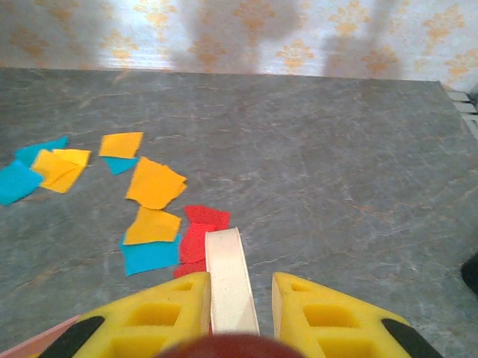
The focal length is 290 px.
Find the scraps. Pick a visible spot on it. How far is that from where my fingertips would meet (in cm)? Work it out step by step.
Where the fingertips would meet: pixel (243, 286), depth ≈ 9.3 cm
Scraps: pixel (153, 183), depth ≈ 36.3 cm
Forward = object depth - fingertip depth = 36.3 - 9.3 = 27.0 cm
Right of the fingertips ≈ -11.0 cm
Down from the fingertips ≈ -2.7 cm
Distance = √(forward² + right² + down²) = √(27.0² + (-11.0)² + (-2.7)²) = 29.3 cm
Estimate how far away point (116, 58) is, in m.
0.483
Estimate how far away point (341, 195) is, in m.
0.366
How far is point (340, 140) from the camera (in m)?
0.420
